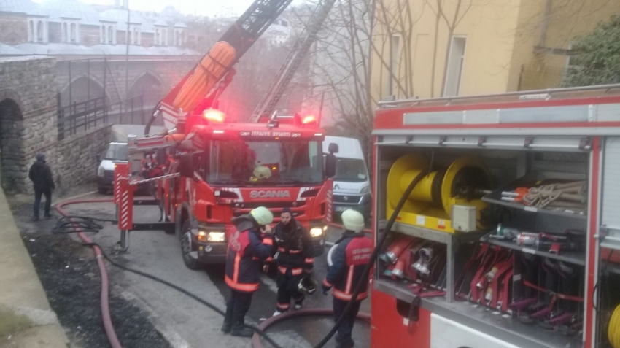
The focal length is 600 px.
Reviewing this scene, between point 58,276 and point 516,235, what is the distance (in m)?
6.43

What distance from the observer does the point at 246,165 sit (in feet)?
28.2

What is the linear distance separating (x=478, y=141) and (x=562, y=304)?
4.35 ft

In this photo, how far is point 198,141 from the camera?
29.3ft

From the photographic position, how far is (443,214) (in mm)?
5180

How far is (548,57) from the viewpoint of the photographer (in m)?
11.8

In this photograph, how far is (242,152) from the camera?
8.60 metres

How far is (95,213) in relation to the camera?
15.1 meters

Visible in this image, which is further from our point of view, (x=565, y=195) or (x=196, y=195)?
(x=196, y=195)

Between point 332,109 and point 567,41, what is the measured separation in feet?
28.3

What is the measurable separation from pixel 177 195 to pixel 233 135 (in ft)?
9.39

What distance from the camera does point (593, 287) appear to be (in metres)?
3.53

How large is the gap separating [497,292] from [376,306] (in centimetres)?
118

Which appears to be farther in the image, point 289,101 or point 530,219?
point 289,101

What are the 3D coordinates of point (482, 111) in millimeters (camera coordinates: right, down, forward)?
(1209, -434, 4230)

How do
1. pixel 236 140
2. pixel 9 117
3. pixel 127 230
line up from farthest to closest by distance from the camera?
1. pixel 9 117
2. pixel 127 230
3. pixel 236 140

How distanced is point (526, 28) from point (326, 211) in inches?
216

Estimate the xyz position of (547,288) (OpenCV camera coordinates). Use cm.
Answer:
(173, 83, 439)

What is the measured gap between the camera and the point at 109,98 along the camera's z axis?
3350cm

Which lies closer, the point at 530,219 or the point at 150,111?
the point at 530,219

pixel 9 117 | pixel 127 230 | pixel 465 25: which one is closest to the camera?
pixel 127 230

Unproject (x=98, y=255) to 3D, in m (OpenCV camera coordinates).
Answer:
(-3.30, 1.27, 9.42)

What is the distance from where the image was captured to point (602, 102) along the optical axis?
3439 millimetres
